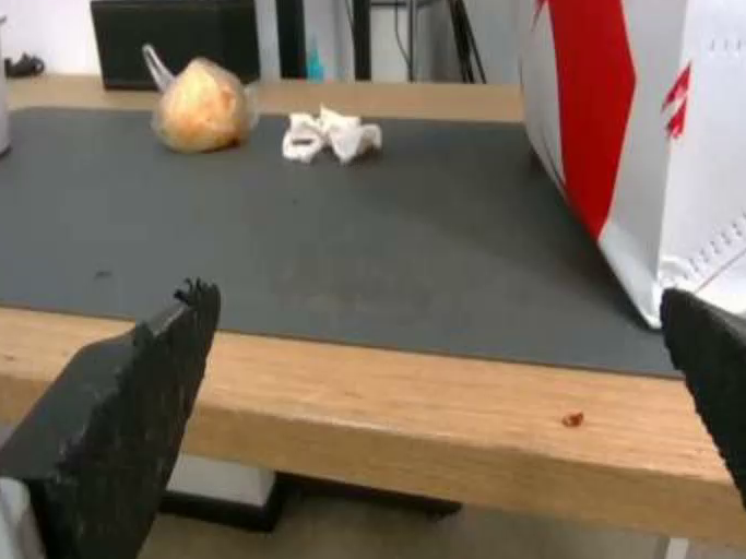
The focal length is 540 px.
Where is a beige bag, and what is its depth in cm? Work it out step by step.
Position in the image: (206, 113)
Opposite edges: (160, 100), (245, 89)
Span in the image = √((245 − 160)² + (100 − 89)²) = 86 px
Physical span ≈ 8.0 cm
Depth = focal length × physical span / span in the image = 540 × 8.0 / 86 = 50.2 cm
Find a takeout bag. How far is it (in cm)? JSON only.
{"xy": [723, 58], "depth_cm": 22.4}
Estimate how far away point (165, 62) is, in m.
0.78
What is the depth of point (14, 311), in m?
0.29
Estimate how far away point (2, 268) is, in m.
0.33
